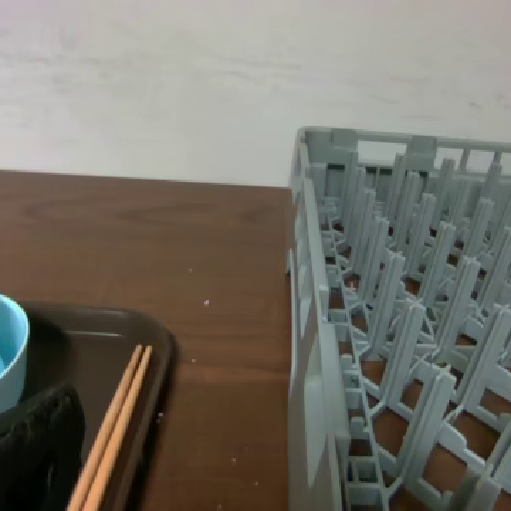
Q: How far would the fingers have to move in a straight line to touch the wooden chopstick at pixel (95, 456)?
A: approximately 206 mm
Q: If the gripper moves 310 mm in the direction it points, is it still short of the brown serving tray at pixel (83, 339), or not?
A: no
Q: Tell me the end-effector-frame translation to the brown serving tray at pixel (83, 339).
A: left: 158 mm, then down: 128 mm, then forward: 209 mm
